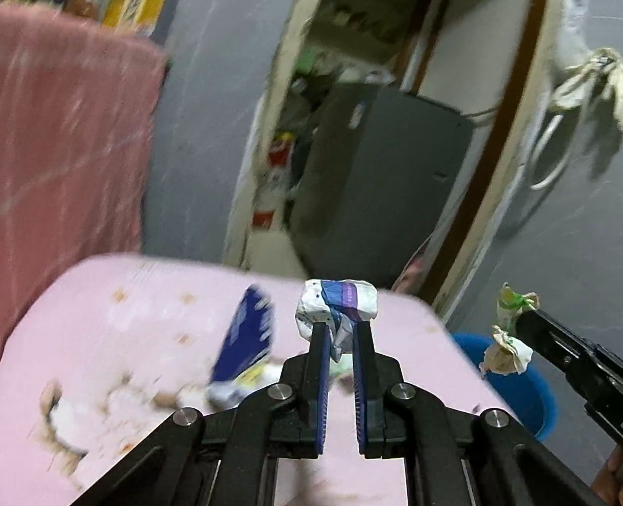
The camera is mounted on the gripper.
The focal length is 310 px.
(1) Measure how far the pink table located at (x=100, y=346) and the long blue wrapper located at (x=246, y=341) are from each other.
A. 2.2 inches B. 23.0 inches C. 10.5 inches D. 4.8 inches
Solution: D
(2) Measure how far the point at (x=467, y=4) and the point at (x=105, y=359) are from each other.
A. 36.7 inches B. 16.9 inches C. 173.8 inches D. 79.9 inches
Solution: D
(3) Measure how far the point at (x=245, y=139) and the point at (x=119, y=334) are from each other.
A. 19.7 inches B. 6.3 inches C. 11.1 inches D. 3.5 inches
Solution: A
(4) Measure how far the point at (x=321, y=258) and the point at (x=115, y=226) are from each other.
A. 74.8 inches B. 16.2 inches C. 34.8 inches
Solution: C
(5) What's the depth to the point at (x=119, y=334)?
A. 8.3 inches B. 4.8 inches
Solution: A
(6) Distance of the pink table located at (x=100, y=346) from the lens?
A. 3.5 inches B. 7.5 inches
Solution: B
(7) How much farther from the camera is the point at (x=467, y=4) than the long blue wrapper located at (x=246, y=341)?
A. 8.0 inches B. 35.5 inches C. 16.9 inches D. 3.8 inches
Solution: B
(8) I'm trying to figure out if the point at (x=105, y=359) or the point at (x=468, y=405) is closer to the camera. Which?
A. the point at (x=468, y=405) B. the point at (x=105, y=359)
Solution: B
